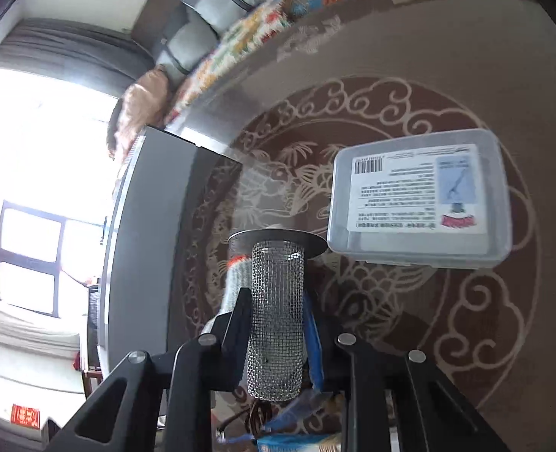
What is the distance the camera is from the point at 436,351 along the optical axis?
84mm

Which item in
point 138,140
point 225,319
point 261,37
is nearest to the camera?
point 225,319

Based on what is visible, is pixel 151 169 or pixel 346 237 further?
pixel 151 169

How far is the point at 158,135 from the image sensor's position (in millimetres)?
327

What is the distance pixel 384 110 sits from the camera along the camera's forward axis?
5.42 inches

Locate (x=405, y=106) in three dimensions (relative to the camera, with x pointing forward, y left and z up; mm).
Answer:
(126, -86, 81)

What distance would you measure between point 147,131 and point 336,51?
29.9cm

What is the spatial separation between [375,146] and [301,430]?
0.19 meters

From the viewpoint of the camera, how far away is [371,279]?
0.12 metres

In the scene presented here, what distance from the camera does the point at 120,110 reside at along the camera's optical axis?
4.144 feet

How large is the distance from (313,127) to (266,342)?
16.4cm

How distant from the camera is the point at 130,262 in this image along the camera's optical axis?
28.8 cm

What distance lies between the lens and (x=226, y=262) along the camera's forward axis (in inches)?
8.85

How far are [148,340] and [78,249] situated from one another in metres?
3.12

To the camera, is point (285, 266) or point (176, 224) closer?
point (285, 266)

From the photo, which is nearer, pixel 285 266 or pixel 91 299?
pixel 285 266

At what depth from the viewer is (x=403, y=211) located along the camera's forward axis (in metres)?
0.09

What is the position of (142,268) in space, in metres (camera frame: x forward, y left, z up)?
(0.301, 0.201, -0.061)

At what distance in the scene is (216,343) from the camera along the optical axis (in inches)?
2.84

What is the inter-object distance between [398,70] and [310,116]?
0.292ft

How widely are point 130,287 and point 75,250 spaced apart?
10.272 feet

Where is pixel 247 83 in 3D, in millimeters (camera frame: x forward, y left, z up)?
(307, 46, 217)

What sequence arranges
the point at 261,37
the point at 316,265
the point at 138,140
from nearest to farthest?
the point at 316,265 → the point at 138,140 → the point at 261,37
